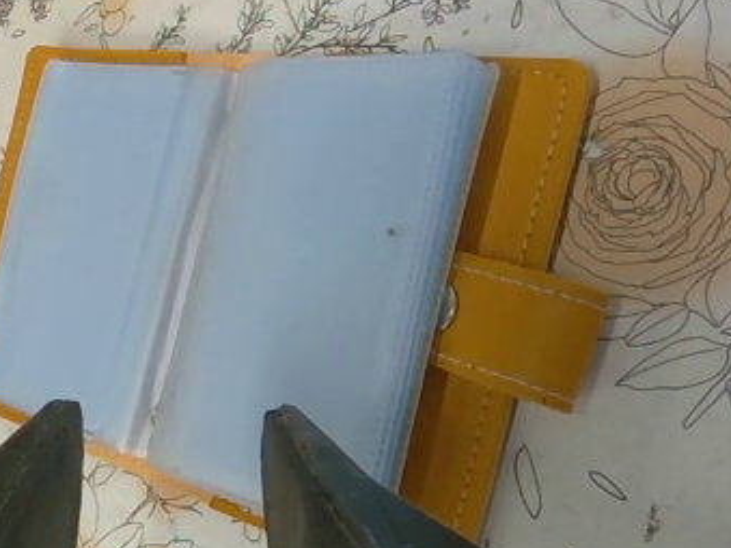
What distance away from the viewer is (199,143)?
8.58 inches

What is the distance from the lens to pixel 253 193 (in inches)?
7.99

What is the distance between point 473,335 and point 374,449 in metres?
0.03

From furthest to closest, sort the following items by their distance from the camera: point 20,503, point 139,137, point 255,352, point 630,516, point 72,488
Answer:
point 139,137 > point 255,352 > point 630,516 > point 72,488 > point 20,503

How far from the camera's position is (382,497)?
0.338 feet

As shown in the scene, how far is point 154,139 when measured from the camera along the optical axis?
224 millimetres

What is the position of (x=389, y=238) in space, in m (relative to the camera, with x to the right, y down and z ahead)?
(0.004, -0.007, 0.182)

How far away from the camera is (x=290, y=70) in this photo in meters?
0.20

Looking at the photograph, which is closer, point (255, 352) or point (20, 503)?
point (20, 503)

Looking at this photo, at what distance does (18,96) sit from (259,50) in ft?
0.29

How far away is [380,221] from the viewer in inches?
7.24

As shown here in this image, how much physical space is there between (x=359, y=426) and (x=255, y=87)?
8.0 cm

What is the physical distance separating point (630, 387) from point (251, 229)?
0.266ft

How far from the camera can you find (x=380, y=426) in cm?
17.6

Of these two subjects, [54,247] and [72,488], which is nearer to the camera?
[72,488]

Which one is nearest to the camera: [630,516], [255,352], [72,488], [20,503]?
[20,503]

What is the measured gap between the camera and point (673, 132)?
17.8 cm

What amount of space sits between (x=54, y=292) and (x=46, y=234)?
16 millimetres

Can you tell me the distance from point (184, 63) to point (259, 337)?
0.08m

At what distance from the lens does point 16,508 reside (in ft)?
0.30

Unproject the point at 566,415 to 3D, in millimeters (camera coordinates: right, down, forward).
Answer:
(35, 25, 176)

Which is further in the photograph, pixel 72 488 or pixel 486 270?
pixel 486 270

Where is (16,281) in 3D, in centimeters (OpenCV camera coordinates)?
(-9.4, 0.2, 24.0)
